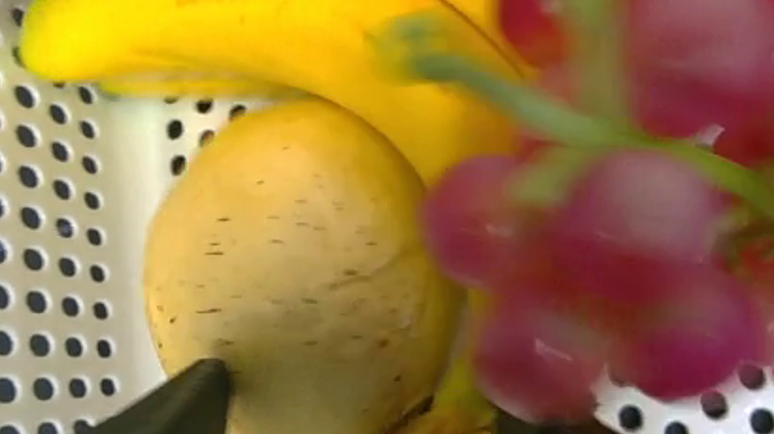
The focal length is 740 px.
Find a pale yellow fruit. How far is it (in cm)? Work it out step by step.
Position in the image: (287, 268)
Opposite edges: (177, 185), (420, 400)
Apparent size = √((420 − 177)² + (400 − 185)²) = 324 px
Actual size ≈ 6.2 cm
Depth = focal length × actual size ÷ apparent size = 740 × 6.2 ÷ 324 = 14.2 cm
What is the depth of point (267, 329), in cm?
13.6
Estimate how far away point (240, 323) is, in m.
0.138
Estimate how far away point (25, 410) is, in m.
0.176
